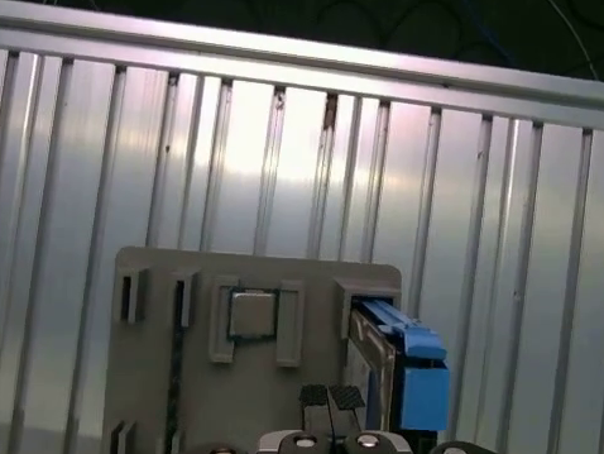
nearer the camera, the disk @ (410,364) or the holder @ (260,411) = disk
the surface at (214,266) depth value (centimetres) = 36.1
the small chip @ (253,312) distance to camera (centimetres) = 35.4
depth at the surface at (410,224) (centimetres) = 37.9
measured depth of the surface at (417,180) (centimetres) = 37.9
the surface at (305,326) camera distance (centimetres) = 36.4
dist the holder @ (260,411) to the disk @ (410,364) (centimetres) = 17.9
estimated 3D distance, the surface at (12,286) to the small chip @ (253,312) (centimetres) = 17.9
